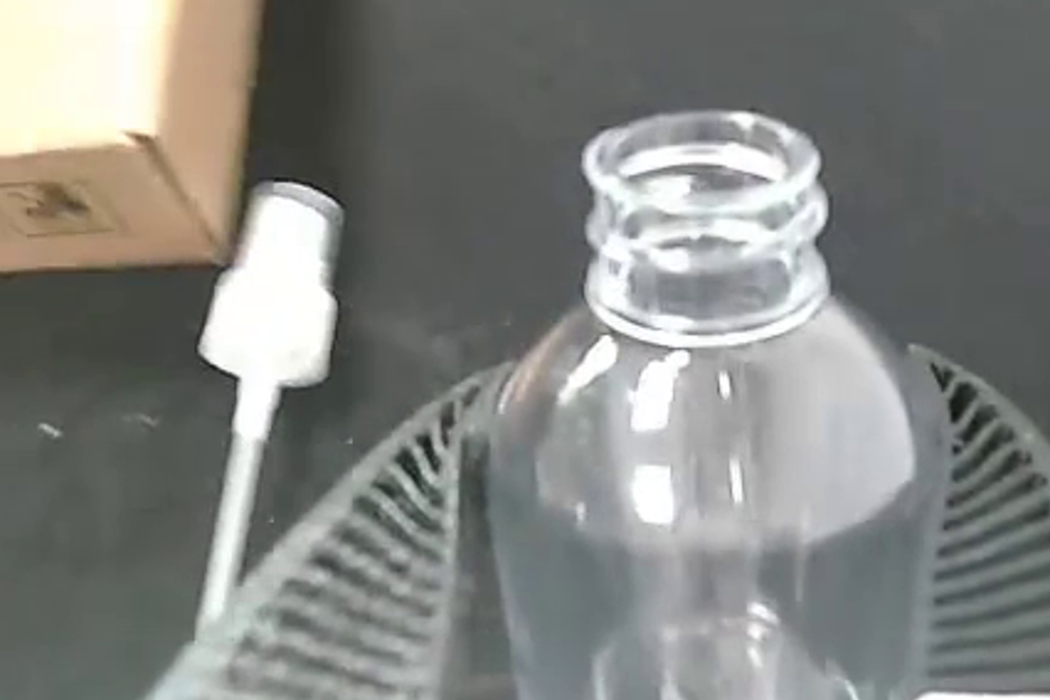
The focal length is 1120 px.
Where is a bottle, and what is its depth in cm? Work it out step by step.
Pixel: (716, 474)
Endpoints: (489, 475), (935, 475)
Size in pixels = 935 - 489 = 446 px
Actual size ≈ 4.1 cm
Distance = focal length * actual size / size in pixels = 1120 * 4.1 / 446 = 10.3 cm
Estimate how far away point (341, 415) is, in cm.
24.5
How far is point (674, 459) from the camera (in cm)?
9.6
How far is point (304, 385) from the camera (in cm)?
24.8
